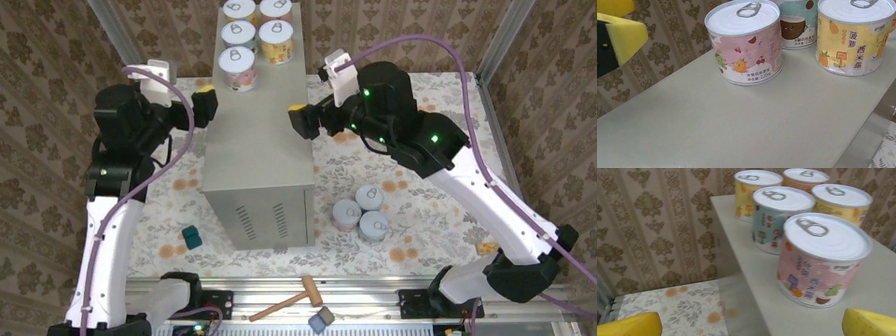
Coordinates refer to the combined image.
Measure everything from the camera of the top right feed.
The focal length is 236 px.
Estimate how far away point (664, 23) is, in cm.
63.9
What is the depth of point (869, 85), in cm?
23.9
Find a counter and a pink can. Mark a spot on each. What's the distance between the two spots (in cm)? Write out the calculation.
Counter: at (732, 150), depth ≈ 19.5 cm
Pink can: at (744, 39), depth ≈ 21.2 cm
Gap across the image ≈ 9.7 cm
Depth gap = 21.2 - 19.5 = 1.7 cm
Distance = √(gap across the image² + depth gap²) = √(9.7² + 1.7²) = 9.8 cm
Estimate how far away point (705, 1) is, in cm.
70.0
